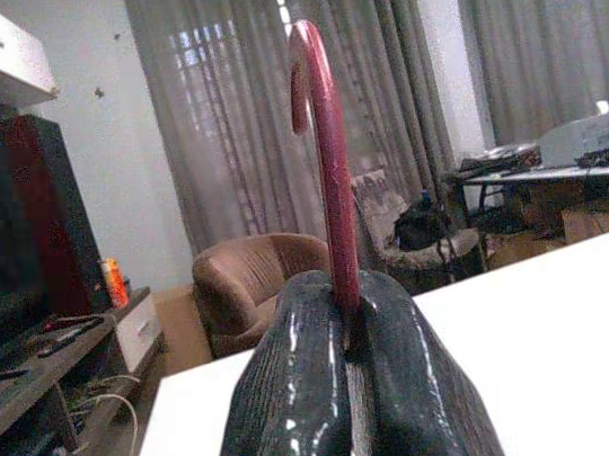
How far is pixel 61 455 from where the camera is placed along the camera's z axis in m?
1.12

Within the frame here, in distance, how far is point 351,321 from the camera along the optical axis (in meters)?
0.08

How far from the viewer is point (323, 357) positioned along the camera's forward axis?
66 mm

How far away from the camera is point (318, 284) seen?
0.08 m

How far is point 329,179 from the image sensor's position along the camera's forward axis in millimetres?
76

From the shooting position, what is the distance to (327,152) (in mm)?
75

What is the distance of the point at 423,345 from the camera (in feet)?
0.22

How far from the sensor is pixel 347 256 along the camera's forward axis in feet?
0.26

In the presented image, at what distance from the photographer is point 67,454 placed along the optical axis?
45.31 inches
